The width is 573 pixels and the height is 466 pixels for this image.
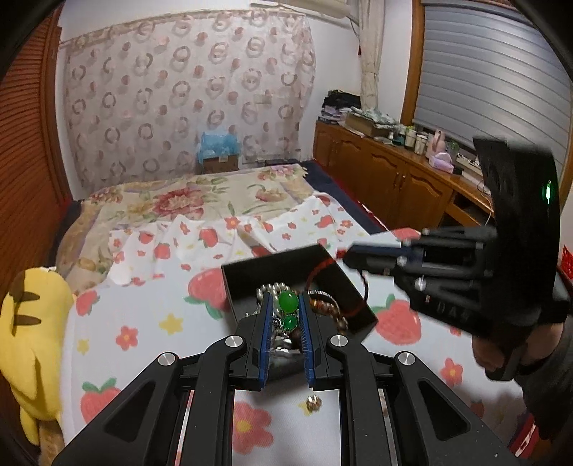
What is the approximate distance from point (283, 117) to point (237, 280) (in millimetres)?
1984

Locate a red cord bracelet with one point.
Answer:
(324, 265)

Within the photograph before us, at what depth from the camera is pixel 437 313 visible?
0.295ft

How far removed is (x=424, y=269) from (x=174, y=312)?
270 millimetres

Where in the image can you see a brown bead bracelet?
(327, 309)

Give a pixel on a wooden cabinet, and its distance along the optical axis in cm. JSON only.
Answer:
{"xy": [386, 172], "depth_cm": 140.7}

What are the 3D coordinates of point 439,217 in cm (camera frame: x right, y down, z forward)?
(92.3, -16.4, 109.3)

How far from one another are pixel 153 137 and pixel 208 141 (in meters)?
0.50

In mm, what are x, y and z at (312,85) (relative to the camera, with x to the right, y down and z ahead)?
(250, -1520, 1706)

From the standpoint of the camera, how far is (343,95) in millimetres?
1679

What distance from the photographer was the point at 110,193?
0.92 meters

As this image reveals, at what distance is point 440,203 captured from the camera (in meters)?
1.06

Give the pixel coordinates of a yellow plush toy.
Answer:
(32, 340)

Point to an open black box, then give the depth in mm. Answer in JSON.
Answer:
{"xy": [246, 267], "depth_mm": 252}

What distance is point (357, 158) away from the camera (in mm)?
1649

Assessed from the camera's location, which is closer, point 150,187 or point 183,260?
point 183,260

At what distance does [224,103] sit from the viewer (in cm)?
157.6

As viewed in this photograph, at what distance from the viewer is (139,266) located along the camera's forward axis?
23.66 inches

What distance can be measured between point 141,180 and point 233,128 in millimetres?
965

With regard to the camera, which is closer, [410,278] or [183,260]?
[410,278]

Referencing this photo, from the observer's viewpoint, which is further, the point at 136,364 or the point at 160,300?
the point at 160,300

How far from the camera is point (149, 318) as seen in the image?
230 millimetres

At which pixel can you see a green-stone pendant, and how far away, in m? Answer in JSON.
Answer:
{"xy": [288, 303], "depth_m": 0.125}
